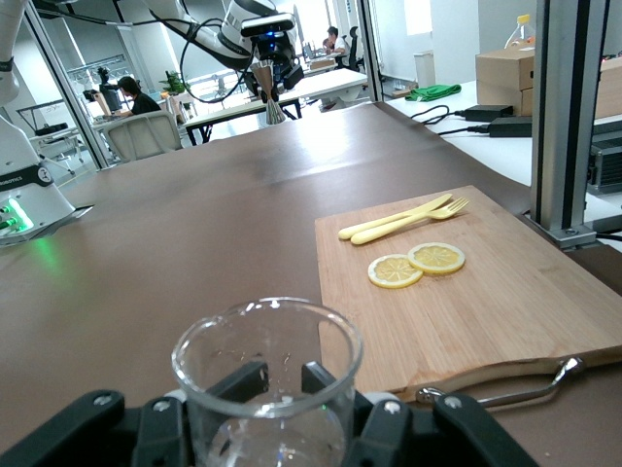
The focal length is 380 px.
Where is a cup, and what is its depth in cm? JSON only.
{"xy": [247, 362], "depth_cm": 14.2}
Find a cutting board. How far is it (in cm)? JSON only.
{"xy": [521, 310], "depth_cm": 30.6}
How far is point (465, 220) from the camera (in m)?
0.461
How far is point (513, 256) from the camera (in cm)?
37.4
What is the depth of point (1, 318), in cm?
54.8
